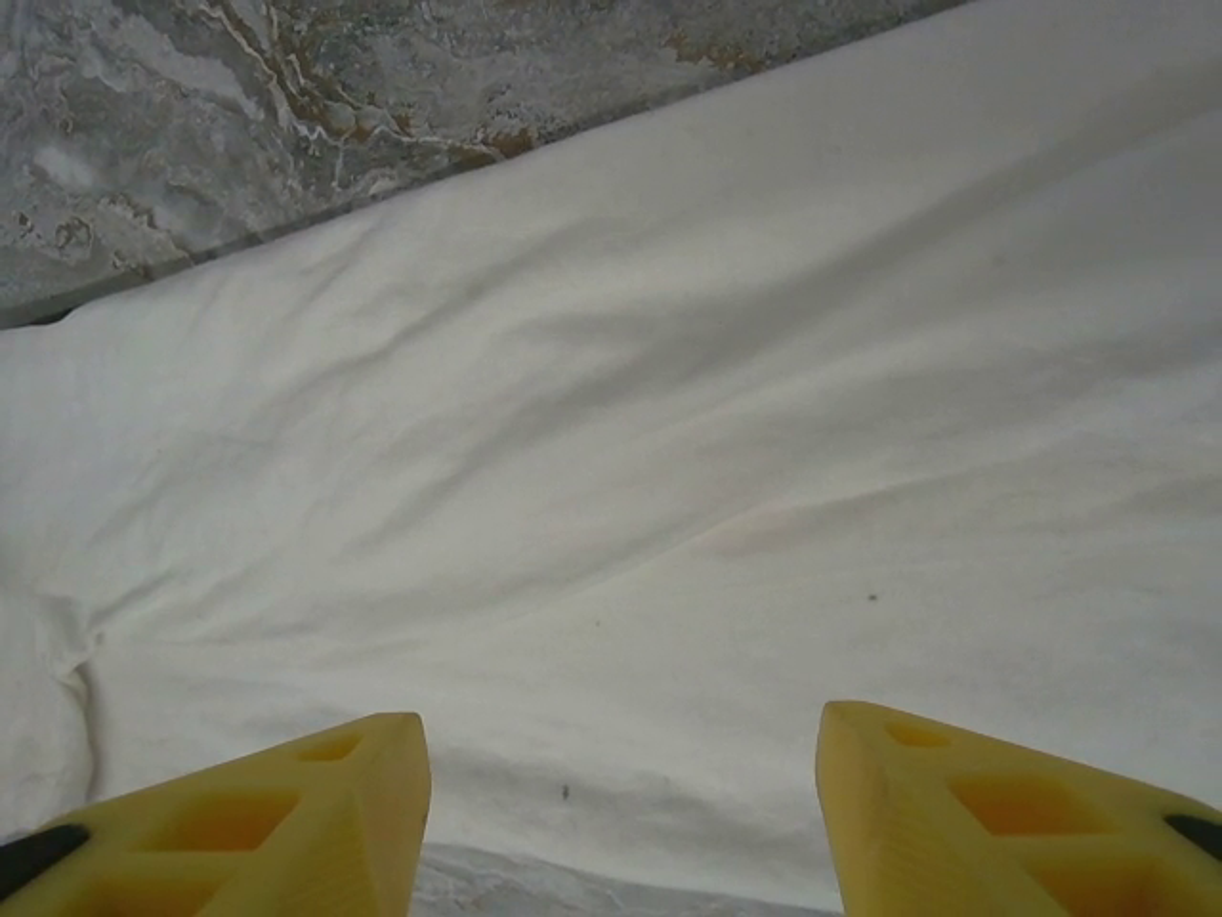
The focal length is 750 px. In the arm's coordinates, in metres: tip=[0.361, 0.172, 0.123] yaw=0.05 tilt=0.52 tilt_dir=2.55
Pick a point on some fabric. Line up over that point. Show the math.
Fabric: at (718, 415)
Going straight down, the gripper lands at: (794, 543)
Error right in the picture ≈ -0.019 m
Error up in the picture ≈ 0.032 m
Picture right, in the arm's axes = (cos(yaw), sin(yaw)) = (cos(0.05), sin(0.05)) = (0.999, 0.050)
Picture up, in the arm's axes = (-sin(yaw), cos(yaw)) = (-0.050, 0.999)
Move = error right * picture right + error up * picture up = -0.019 * (0.999, 0.050) + 0.032 * (-0.050, 0.999) = (-0.021, 0.031) m
New position = tip + move = (0.361, 0.172) + (-0.021, 0.031) = (0.340, 0.203) m
Length of the move = sqrt((-0.021)^2 + 0.031^2) = 0.037 m
Lined up to begin with (within 0.02 m)? 0.037 >= 0.02, so no
